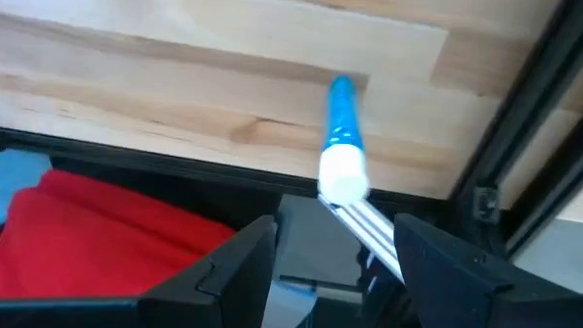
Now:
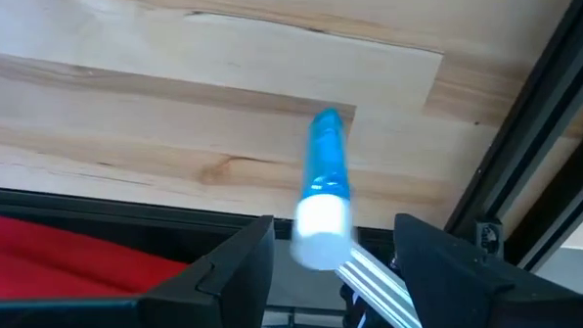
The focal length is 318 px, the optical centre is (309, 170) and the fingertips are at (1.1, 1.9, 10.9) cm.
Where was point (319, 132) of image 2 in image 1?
[335, 96]
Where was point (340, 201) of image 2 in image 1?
[357, 150]
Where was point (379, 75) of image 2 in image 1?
[390, 48]
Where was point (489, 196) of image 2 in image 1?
[490, 163]
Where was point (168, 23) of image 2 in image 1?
[213, 1]
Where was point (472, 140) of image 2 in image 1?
[476, 110]
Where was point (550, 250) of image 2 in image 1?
[546, 220]
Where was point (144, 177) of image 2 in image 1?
[186, 134]
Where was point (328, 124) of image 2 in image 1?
[341, 88]
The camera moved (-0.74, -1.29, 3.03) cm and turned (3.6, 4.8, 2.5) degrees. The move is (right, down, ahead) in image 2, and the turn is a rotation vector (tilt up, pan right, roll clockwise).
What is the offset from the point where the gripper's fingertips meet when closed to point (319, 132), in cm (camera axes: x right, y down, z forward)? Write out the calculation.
Same point in image 1: (335, 96)
Lens distortion: small
Corrected for the turn = (335, 96) rotated by (-3.6, -4.8, -2.5) degrees = (305, 117)
Parallax in y = 117 - 132 = -15 px
Pixels from centre = 117 - 170 = -53 px
Depth = (focal length * move down - pixels from centre * move ahead) / parallax = (318 * (-1.29) - (-53) * 3.03) / (-15) = (-410.22 - (-160.59)) / (-15) = -249.63 / (-15) = 16.6 cm
Right of the camera = (x - centre x) * depth / focal length = (319 - 309) * 16.6 / 318 = 0.5 cm
Down from the camera = (y - centre y) * depth / focal length = (132 - 170) * 16.6 / 318 = -2.0 cm
From the fingertips = (right, down, depth) - fingertips = (0.5, -2.0, 16.6) - (1.1, 1.9, 10.9) = (-0.6, -3.9, 5.7) cm
Between the fingers? no
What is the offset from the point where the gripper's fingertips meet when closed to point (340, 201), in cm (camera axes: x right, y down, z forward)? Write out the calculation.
Same point in image 1: (357, 150)
Lens distortion: small
Corrected for the turn = (357, 150) rotated by (-3.6, -4.8, -2.5) degrees = (329, 169)
Parallax in y = 169 - 201 = -32 px
Pixels from centre = 169 - 170 = -1 px
Depth = (focal length * move down - pixels from centre * move ahead) / parallax = (318 * (-1.29) - (-1) * 3.03) / (-32) = (-410.22 - (-3.03)) / (-32) = -407.19 / (-32) = 12.7 cm
Right of the camera = (x - centre x) * depth / focal length = (340 - 309) * 12.7 / 318 = 1.2 cm
Down from the camera = (y - centre y) * depth / focal length = (201 - 170) * 12.7 / 318 = 1.2 cm
From the fingertips = (right, down, depth) - fingertips = (1.2, 1.2, 12.7) - (1.1, 1.9, 10.9) = (0.1, -0.7, 1.8) cm
Between the fingers? no
